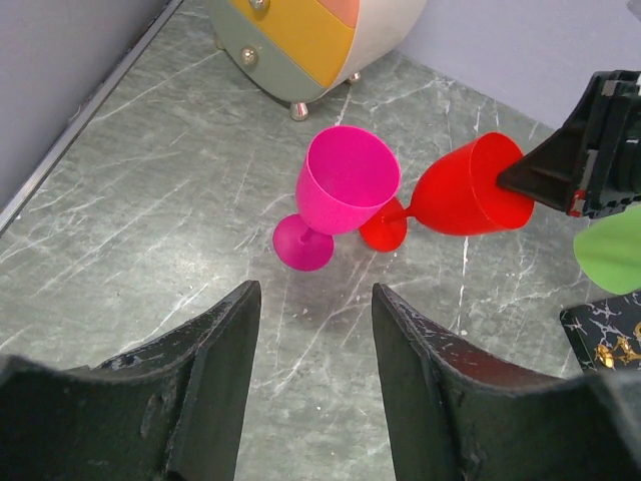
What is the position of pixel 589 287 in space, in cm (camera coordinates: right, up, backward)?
(40.7, -6.6, -58.5)

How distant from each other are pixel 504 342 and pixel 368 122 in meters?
0.359

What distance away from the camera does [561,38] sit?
0.590 meters

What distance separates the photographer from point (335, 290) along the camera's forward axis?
46.1 cm

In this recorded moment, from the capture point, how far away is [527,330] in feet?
1.704

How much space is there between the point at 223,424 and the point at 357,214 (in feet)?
0.787

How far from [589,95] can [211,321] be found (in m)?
0.305

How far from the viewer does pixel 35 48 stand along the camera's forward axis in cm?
38.0

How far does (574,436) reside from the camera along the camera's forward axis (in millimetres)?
37

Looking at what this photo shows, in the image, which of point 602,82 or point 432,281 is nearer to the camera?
point 602,82

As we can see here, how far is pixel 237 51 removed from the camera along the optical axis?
0.509 metres

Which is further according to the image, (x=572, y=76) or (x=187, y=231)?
(x=572, y=76)

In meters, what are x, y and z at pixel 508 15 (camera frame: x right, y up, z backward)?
(0.284, 0.342, -0.583)

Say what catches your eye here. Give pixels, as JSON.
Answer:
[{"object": "pink glass", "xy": [347, 186]}]

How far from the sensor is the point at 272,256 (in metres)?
0.454

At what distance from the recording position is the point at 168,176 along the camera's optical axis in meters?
0.456

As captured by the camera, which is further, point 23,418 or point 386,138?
point 386,138

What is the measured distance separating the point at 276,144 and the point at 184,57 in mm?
178
